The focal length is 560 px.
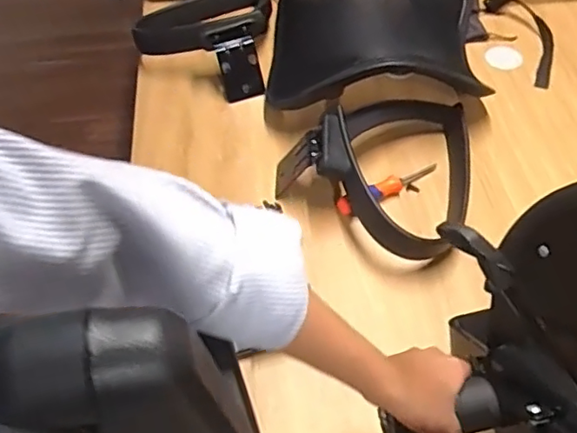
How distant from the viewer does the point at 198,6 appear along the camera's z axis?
3.930 feet

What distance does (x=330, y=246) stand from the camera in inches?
34.26

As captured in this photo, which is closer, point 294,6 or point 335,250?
point 335,250

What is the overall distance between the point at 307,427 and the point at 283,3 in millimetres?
889

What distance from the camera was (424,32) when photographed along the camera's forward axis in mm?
1047

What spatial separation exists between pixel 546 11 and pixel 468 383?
92.9 centimetres

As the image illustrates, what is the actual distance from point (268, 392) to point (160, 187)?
0.399 m

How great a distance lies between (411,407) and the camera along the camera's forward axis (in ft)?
1.514

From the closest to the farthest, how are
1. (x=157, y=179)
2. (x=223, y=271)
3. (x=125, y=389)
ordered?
1. (x=125, y=389)
2. (x=223, y=271)
3. (x=157, y=179)

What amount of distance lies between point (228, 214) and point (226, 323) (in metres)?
0.080

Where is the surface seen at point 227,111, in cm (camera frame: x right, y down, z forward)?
(-11.7, -19.9, 106.4)

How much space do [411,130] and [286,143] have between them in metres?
0.219

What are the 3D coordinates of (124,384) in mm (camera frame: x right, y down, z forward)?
(-54, 55, 182)

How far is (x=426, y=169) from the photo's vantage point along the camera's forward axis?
36.43 inches

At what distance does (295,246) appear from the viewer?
411mm

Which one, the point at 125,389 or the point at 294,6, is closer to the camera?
the point at 125,389

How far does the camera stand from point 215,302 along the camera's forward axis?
362 millimetres

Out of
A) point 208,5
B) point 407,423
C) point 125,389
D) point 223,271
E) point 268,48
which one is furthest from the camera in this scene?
point 208,5

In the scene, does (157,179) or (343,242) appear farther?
(343,242)

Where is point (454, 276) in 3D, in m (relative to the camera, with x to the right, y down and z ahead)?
(0.235, 0.085, 0.805)

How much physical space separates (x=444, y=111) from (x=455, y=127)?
0.112 feet

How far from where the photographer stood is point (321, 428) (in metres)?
0.689

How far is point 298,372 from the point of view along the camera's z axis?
71.9 cm
